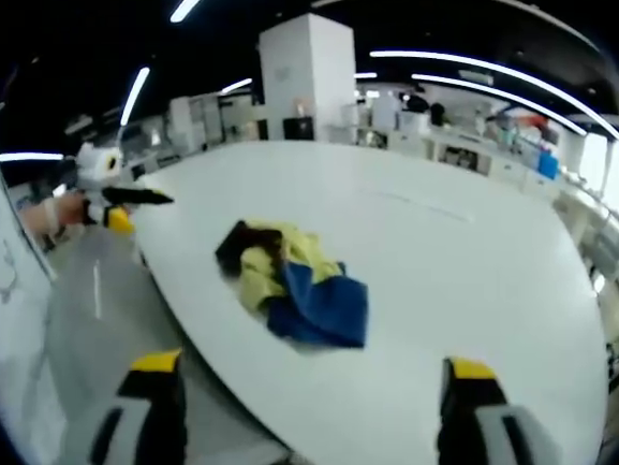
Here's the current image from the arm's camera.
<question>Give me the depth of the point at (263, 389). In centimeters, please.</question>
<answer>Its depth is about 18.8 cm.</answer>
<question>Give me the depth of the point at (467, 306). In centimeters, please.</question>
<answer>Its depth is about 25.5 cm.</answer>
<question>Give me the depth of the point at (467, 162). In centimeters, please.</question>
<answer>Its depth is about 377.6 cm.</answer>
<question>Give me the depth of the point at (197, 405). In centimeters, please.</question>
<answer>Its depth is about 17.3 cm.</answer>
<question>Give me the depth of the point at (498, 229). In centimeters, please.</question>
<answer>Its depth is about 42.9 cm.</answer>
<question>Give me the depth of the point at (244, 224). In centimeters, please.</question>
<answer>Its depth is about 39.1 cm.</answer>
